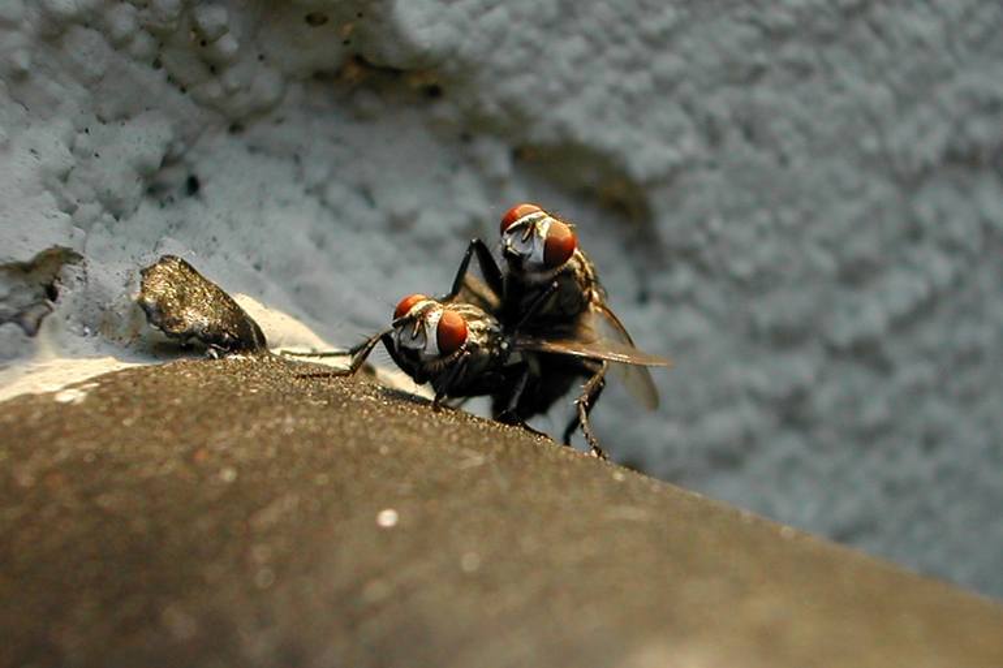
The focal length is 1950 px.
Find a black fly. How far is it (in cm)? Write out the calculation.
Pixel: (516, 330)
Edges: (308, 356), (667, 361)
Apparent size = sqrt((667 - 308)**2 + (361 - 356)**2) = 359 px
Physical size ~ 1.4 cm
Depth = focal length * physical size / apparent size = 1950 * 1.4 / 359 = 7.6 cm
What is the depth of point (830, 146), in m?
0.09
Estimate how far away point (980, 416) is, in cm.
9.4
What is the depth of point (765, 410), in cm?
8.7
